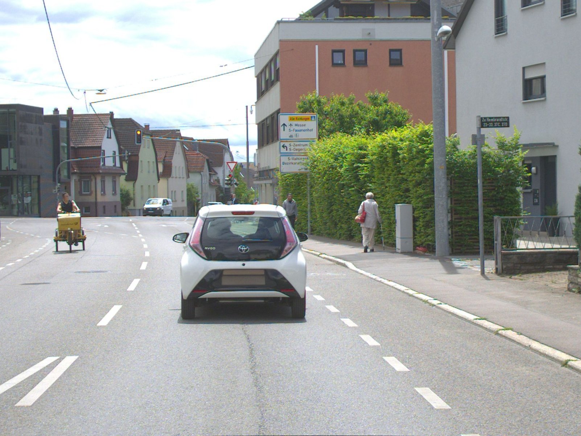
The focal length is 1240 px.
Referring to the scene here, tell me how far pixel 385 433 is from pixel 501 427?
81cm

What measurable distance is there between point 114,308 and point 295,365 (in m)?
6.82

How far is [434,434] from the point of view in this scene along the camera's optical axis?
8108 millimetres

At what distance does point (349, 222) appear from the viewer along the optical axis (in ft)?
136

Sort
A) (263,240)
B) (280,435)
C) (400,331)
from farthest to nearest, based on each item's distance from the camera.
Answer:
(263,240)
(400,331)
(280,435)

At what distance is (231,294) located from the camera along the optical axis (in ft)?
49.5

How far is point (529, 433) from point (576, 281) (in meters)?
13.4

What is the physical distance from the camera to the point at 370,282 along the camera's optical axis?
23194 mm

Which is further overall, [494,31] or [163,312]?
[494,31]

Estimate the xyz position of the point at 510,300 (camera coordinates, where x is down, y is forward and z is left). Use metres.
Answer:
(1.19, 18.14, -3.21)

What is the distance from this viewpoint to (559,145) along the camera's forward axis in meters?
36.4

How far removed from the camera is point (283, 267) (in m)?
15.2

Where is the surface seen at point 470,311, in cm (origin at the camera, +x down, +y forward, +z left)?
(125, 1659, -240)

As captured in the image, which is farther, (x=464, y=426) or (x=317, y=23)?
(x=317, y=23)

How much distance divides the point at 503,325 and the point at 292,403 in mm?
5866

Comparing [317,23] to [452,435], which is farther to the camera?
[317,23]

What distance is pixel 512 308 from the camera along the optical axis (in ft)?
55.5

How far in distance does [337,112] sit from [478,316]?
3617cm

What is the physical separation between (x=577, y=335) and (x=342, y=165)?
2719 cm

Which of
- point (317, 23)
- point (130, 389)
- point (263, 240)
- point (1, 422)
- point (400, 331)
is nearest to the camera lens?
point (1, 422)

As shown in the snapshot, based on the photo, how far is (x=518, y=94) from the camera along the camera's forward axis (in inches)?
1552

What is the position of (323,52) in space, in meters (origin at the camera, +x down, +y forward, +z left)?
(-8.49, 64.12, -1.69)

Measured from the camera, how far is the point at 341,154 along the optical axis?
41.1 metres
